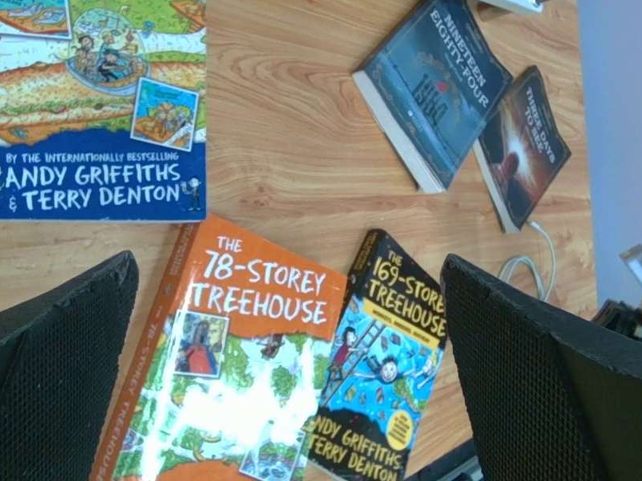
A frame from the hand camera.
Is the blue Treehouse book located at (x=86, y=63) on the gripper's right or left side?
Left
Give the depth of the blue Treehouse book located at (x=86, y=63) relative to the camera.
Approximately 0.288 m
